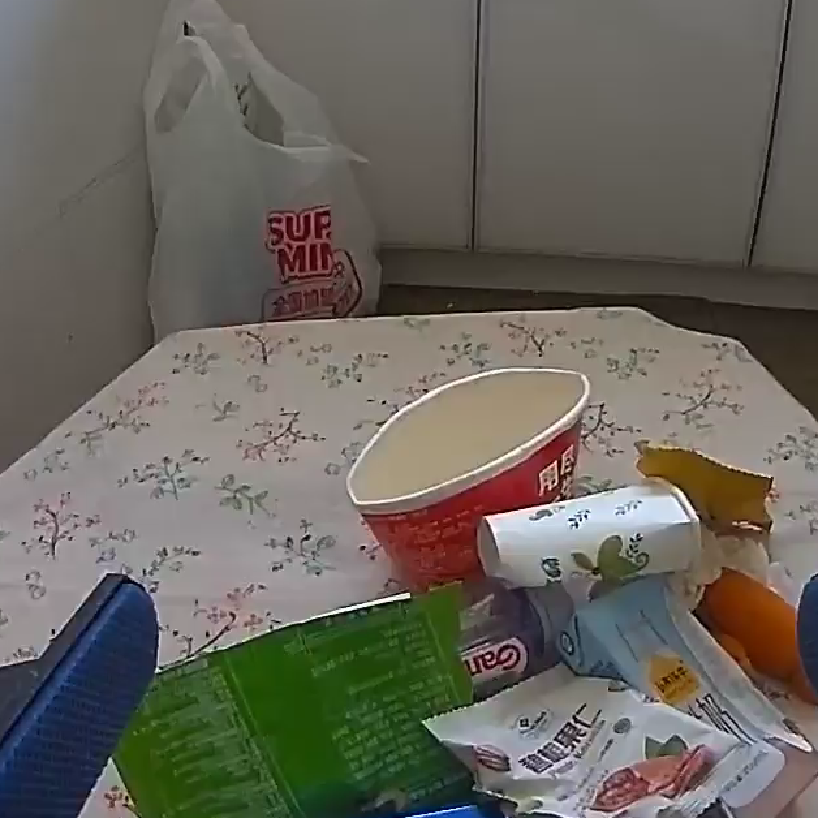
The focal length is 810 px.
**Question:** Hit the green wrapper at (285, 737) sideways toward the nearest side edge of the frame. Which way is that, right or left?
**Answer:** left

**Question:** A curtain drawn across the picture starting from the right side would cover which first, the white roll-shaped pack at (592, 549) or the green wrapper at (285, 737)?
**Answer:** the white roll-shaped pack

